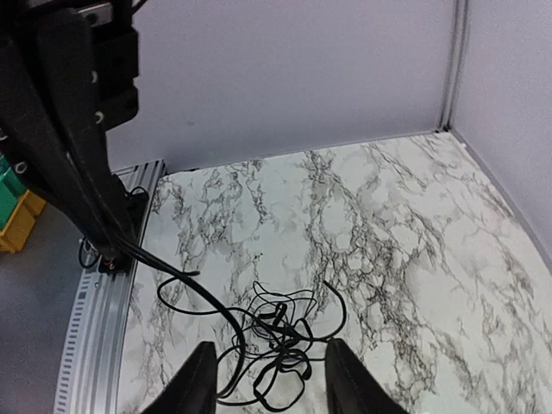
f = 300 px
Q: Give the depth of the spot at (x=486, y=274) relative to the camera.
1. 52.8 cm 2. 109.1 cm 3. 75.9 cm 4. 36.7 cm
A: 4.
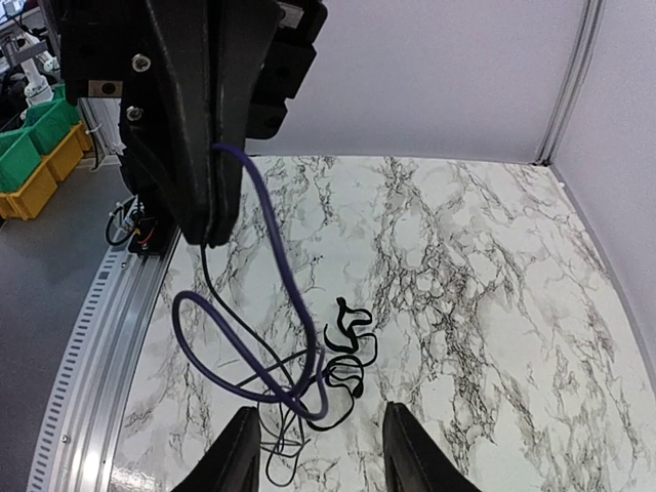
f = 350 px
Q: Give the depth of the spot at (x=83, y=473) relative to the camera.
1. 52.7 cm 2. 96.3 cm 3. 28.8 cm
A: 3.
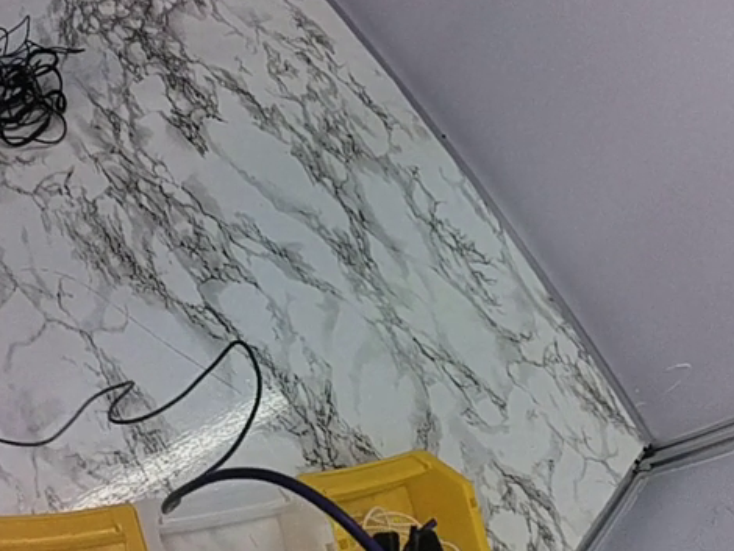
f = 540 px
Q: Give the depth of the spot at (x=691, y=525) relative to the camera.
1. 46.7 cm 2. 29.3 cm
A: 1.
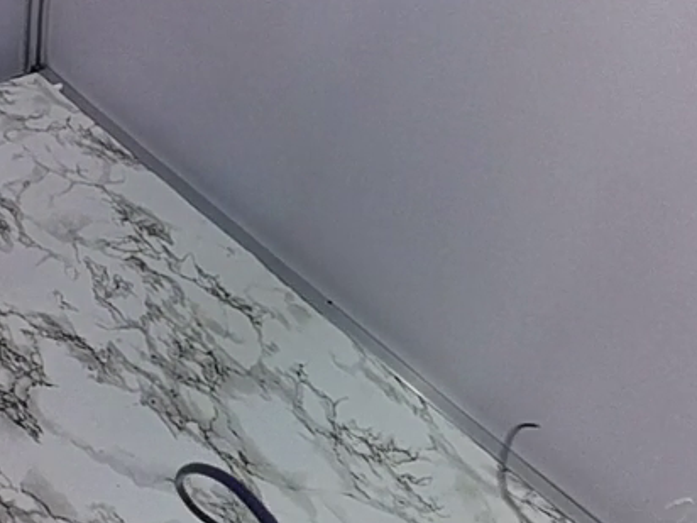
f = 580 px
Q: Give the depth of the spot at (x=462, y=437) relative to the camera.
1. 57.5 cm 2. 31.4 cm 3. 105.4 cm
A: 1.
